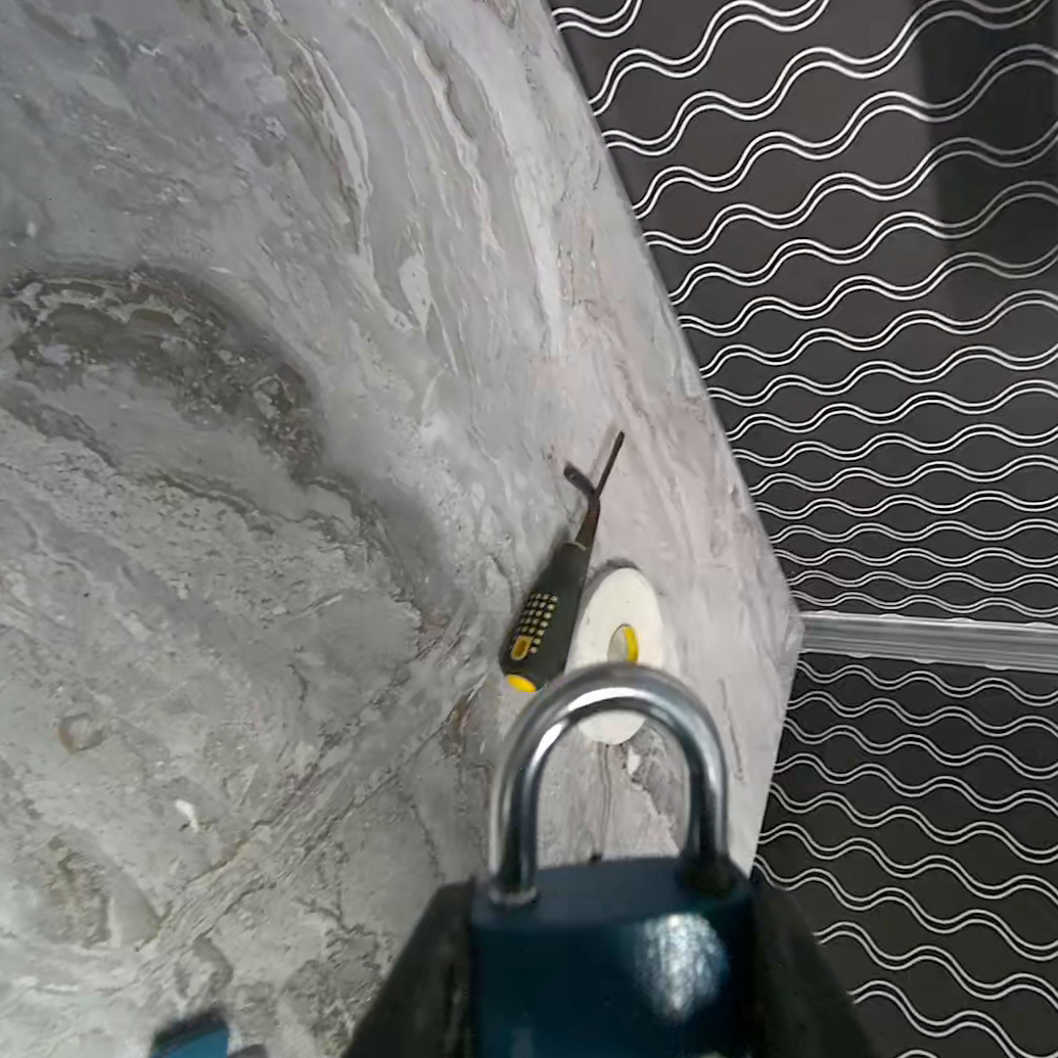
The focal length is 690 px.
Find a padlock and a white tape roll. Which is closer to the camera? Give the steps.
Padlock: pixel (609, 949), depth ≈ 7.9 cm
White tape roll: pixel (624, 633), depth ≈ 51.4 cm
Depths: 7.9 < 51.4
Closer: padlock
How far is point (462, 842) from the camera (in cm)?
38.4
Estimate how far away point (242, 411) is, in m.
0.283
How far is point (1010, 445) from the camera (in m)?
0.630
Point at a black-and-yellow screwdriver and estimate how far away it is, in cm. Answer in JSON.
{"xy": [535, 650], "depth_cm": 40.2}
